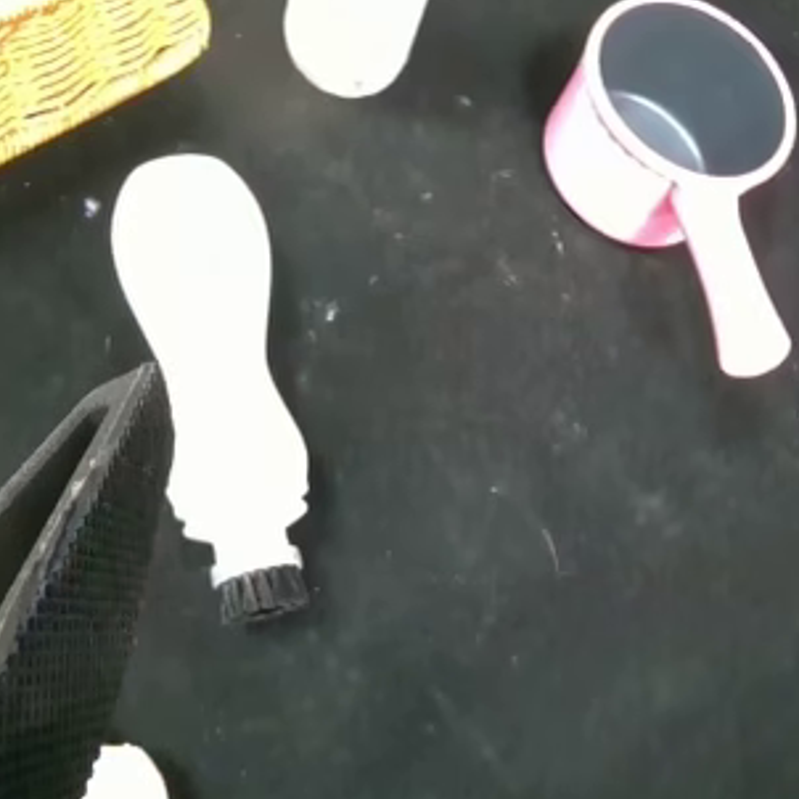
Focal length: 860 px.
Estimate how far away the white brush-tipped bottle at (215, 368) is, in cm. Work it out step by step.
Real size ≈ 14.8 cm
Edge pixels: (173, 156), (265, 618)
Size in the image = √((265 - 173)² + (618 - 156)²) = 471 px
Depth = focal length · real size / size in the image = 860 · 14.8 / 471 = 27.0 cm
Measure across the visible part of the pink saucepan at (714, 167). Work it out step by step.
Real size ≈ 8.0 cm
Edge pixels: (632, 244), (790, 96)
Size in the image = √((790 - 632)² + (244 - 96)²) = 216 px
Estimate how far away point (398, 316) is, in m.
0.313
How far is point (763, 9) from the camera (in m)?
0.432
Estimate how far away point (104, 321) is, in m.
0.286
